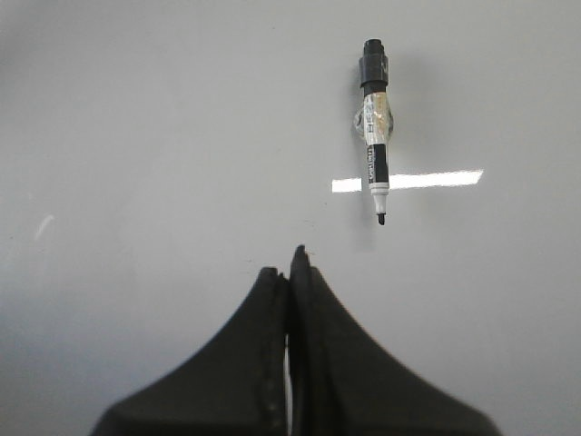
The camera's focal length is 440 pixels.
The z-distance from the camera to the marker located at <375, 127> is 0.33 m.
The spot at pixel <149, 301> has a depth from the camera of 0.35 m.
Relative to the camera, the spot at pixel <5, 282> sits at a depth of 0.36 m.
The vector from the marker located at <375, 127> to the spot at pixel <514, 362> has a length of 0.20 m.
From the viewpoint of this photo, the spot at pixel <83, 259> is 0.36 m away.
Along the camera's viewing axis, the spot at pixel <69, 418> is 0.35 m out.
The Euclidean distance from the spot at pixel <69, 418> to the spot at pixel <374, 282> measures 0.26 m.
